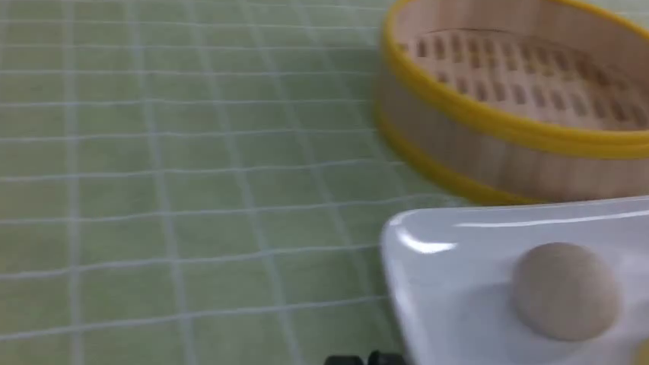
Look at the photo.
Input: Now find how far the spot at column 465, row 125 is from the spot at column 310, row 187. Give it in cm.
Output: They're about 10.1 centimetres apart.
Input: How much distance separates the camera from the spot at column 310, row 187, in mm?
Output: About 427 millimetres from the camera.
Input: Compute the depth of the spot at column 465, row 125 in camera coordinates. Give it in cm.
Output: Its depth is about 40.8 centimetres.
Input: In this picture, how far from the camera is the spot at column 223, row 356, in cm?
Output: Around 31.7 centimetres.
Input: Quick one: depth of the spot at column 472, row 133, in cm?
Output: It's about 40.9 centimetres away.
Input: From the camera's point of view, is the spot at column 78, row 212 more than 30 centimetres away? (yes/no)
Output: yes
